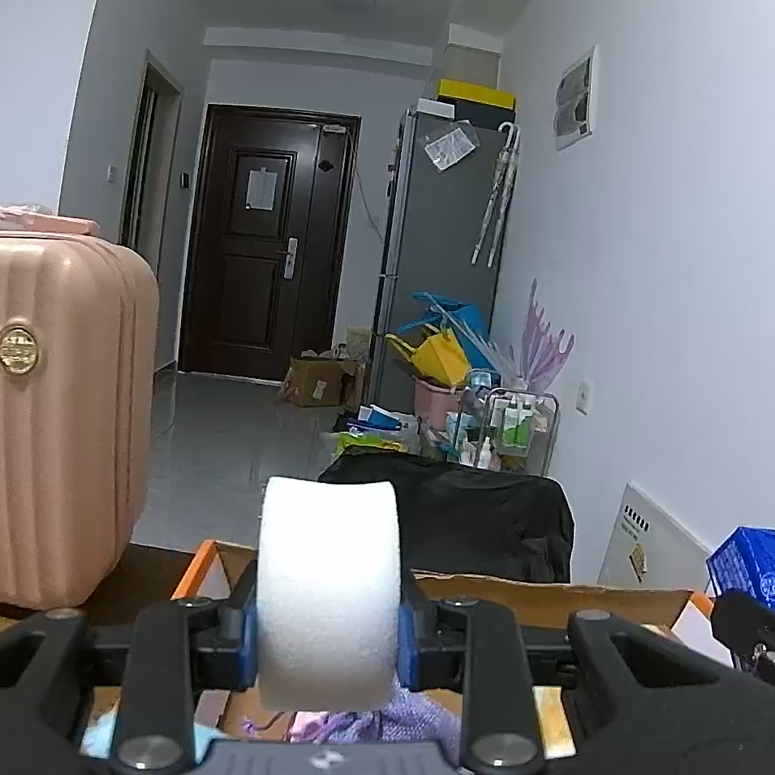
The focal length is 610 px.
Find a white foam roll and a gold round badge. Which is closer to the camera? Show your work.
White foam roll: at (330, 540), depth ≈ 12.4 cm
Gold round badge: at (19, 350), depth ≈ 29.6 cm
Depths: 12.4 < 29.6
Closer to the camera: white foam roll
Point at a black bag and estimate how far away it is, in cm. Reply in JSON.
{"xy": [479, 522], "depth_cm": 112.3}
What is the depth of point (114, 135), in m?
2.700
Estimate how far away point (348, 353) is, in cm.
453.5
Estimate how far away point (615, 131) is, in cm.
154.5
